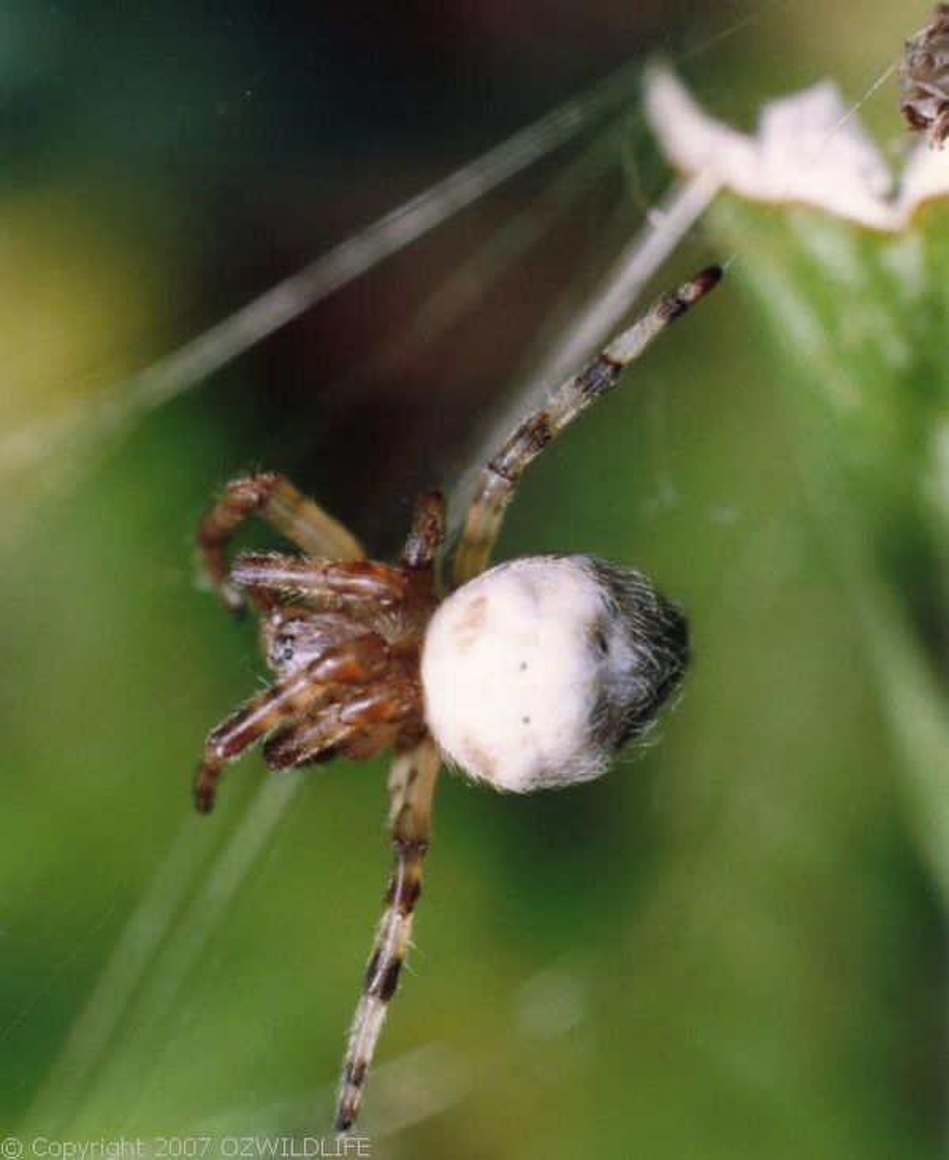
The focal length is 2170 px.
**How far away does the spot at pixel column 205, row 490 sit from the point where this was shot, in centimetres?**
3.6 centimetres.

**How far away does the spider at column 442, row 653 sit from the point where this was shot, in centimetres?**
3.3 centimetres.

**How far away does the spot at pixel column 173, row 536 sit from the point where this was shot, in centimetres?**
3.6 centimetres.

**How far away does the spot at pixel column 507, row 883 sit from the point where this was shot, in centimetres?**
3.6 centimetres.

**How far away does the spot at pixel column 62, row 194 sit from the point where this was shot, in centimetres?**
3.7 centimetres.

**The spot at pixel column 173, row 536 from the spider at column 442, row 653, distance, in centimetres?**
0.6 centimetres.

